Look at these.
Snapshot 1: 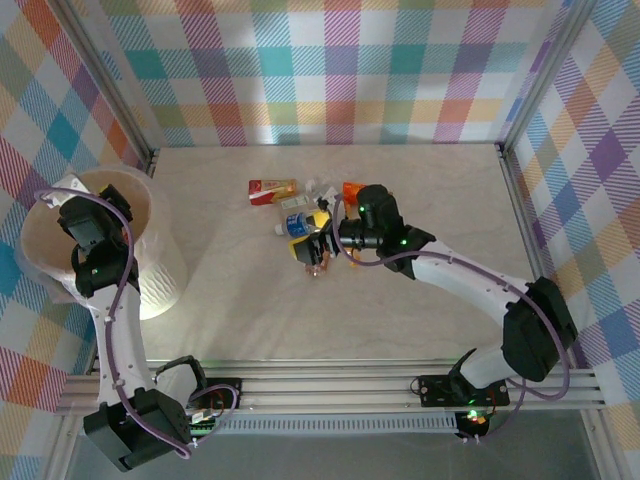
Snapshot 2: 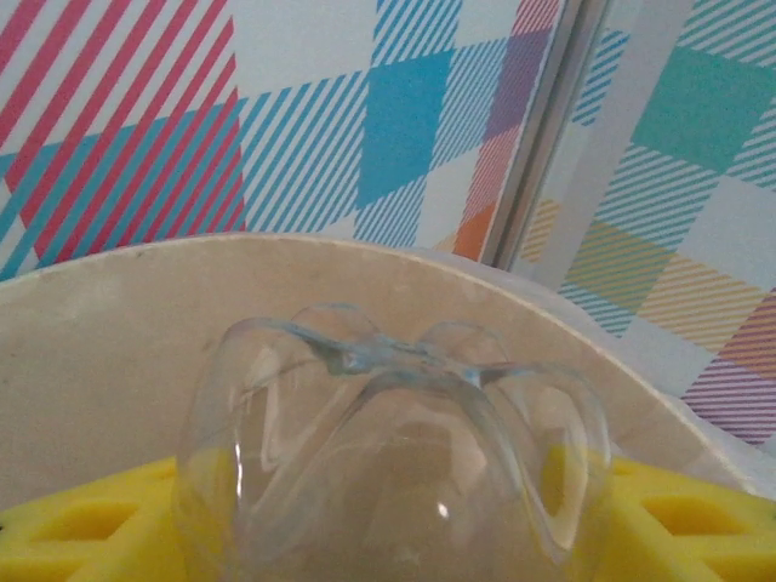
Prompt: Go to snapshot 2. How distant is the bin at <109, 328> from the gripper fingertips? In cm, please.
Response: ~12.6 centimeters

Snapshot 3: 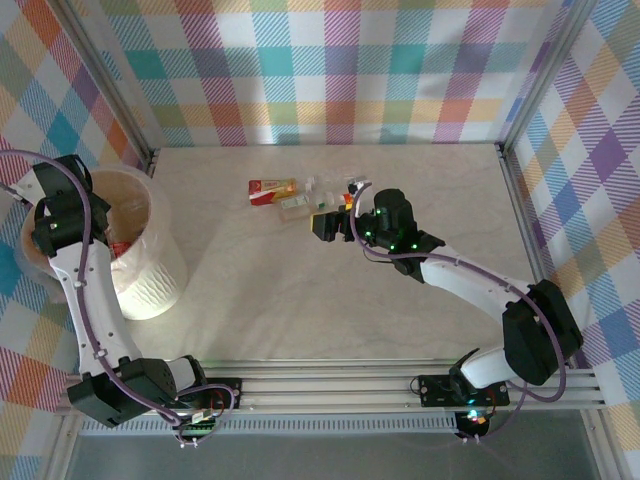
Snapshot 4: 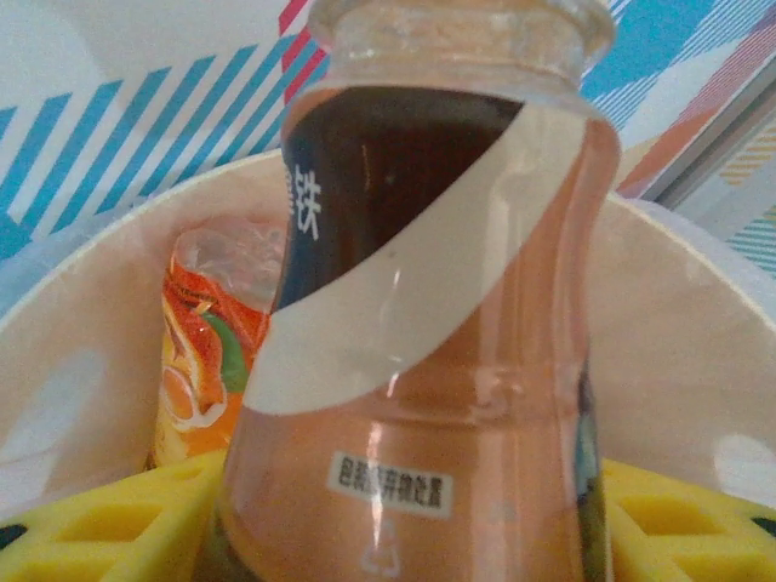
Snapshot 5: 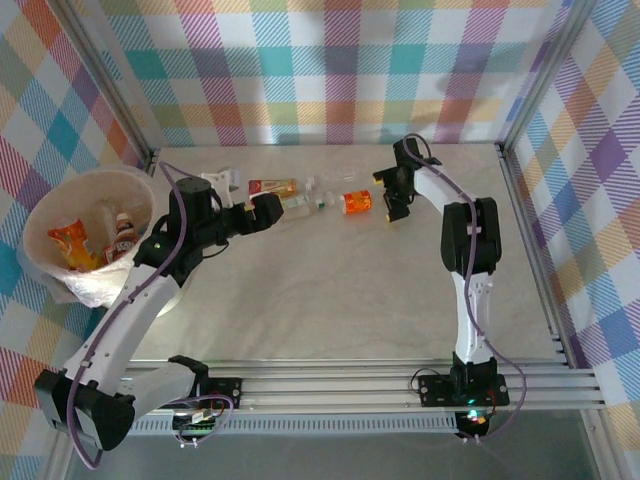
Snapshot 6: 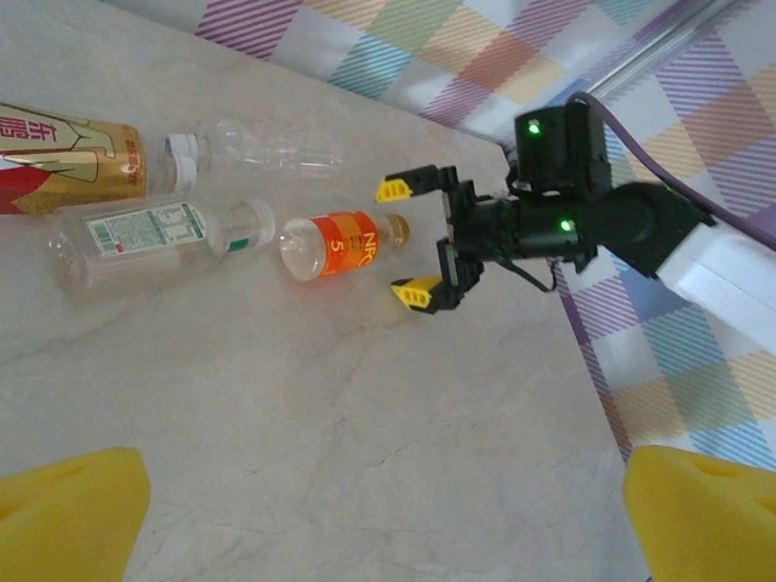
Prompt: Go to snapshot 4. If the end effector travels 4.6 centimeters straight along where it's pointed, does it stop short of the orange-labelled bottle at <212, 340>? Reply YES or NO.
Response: YES

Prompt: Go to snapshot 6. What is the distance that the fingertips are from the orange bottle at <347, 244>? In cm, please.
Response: ~35.5 centimeters

